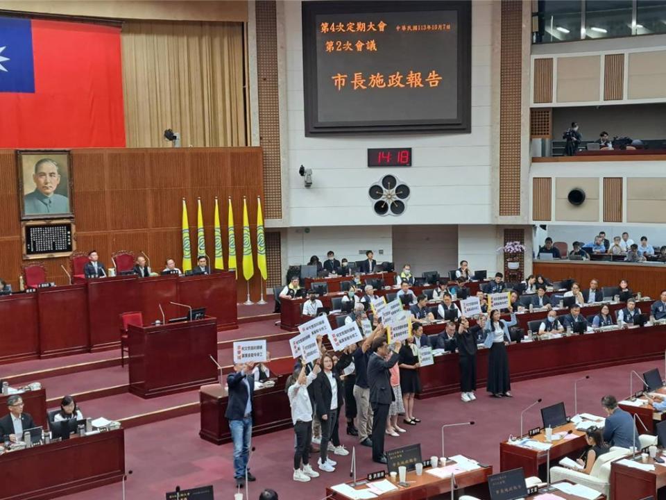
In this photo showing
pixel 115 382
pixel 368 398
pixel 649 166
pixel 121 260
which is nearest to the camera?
pixel 368 398

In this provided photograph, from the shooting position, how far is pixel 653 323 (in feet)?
53.8

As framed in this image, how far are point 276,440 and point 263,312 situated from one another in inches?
302

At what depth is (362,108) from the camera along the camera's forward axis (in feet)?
70.9

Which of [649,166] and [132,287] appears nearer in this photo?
[132,287]

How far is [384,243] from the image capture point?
23109 mm

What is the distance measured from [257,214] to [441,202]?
4.95 meters

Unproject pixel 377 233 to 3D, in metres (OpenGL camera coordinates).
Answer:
(1.22, 0.45, -23.09)

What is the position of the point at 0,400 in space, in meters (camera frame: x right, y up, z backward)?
(-4.12, -1.86, -10.38)

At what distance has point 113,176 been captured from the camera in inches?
738

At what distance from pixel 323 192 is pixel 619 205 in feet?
24.8

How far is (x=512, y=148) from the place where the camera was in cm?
2188

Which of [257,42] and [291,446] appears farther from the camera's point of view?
[257,42]

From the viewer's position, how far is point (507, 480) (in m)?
7.52

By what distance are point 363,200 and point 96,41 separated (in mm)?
7737

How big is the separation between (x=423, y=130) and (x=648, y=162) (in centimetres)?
565

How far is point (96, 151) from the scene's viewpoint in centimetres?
1844

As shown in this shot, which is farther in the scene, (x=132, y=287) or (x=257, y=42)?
(x=257, y=42)

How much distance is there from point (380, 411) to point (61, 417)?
12.4 ft

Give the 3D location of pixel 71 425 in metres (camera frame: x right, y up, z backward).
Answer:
(-2.99, -2.00, -9.55)

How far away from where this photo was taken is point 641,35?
2136 cm

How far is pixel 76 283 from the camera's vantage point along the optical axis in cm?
1514

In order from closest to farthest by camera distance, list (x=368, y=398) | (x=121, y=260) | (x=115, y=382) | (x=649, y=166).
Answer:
(x=368, y=398) → (x=115, y=382) → (x=121, y=260) → (x=649, y=166)
